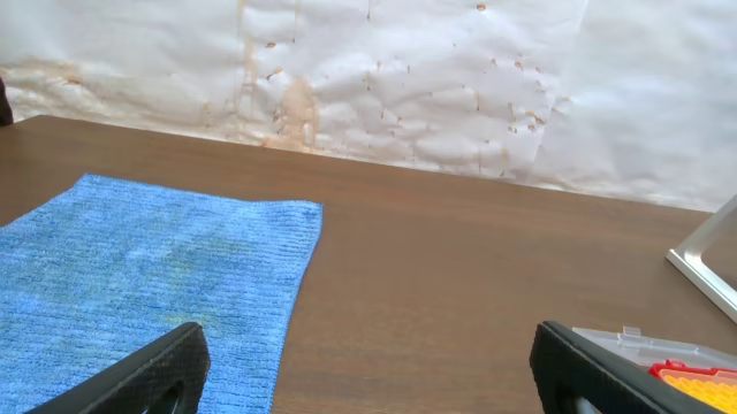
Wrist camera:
Depth reading at pixel (112, 162), in centimetres?
48.5 cm
Depth estimate for the cloth located at (128, 289), please. (in centimetres)
30.7 cm
How much distance separates the camera from the white papered wall located at (403, 92), in centimetres?
55.8 cm
From this vantage point, how far off is pixel (212, 270), in centimetres?
34.0 cm
Can you tell me which is farther away, pixel (636, 300) or pixel (77, 74)?
Pixel (77, 74)
What distance is pixel (114, 23) from the camera at, in centimetres?
52.8 cm
Please report the distance between the lens and pixel (317, 21). (in centimetres)
52.0 cm
how far apart the cloth located at (128, 289) and pixel (636, 300)
(in centimetres)
49.4 cm
